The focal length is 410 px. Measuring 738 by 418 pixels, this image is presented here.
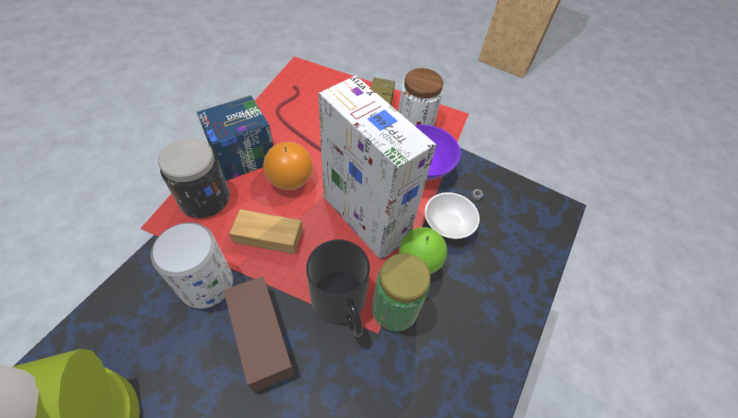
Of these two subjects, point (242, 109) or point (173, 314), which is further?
point (242, 109)

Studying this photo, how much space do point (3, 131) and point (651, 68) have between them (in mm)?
2806

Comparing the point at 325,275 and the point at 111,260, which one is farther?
the point at 111,260

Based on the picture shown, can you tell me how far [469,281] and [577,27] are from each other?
2.11m

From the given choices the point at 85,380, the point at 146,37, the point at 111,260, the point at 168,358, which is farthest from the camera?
the point at 146,37

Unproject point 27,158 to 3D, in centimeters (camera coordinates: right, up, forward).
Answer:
(-121.5, 17.8, 145.0)

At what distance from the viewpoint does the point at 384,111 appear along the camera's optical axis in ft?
1.59

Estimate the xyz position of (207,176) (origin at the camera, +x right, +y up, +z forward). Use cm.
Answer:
(-22.8, 4.6, 57.7)

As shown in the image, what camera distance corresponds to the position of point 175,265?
0.47 m

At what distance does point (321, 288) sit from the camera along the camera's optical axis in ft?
1.91

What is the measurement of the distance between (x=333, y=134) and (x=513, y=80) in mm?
1599

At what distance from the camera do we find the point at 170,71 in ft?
5.77

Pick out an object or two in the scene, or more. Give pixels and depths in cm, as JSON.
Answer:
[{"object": "jar", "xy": [421, 96], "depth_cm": 70.0}, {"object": "block", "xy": [266, 231], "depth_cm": 60.1}, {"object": "box", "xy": [372, 164], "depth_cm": 48.0}]

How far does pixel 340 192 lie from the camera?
606 millimetres

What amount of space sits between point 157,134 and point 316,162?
3.657 feet

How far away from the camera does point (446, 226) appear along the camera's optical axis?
2.145 ft

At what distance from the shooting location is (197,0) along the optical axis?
2077 millimetres

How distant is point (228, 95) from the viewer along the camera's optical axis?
5.569 feet
